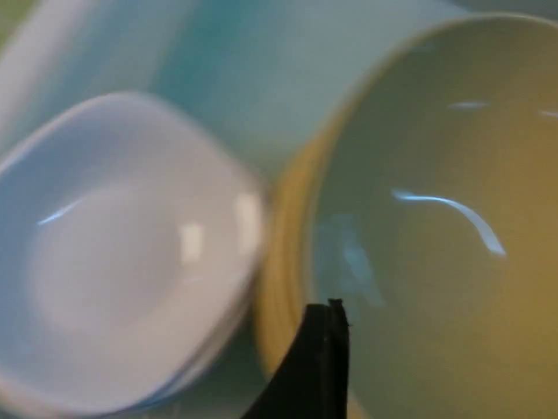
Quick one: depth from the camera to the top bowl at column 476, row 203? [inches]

12.4 in.

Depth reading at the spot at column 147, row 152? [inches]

10.5 in.

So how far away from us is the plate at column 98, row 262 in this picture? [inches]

10.4 in.

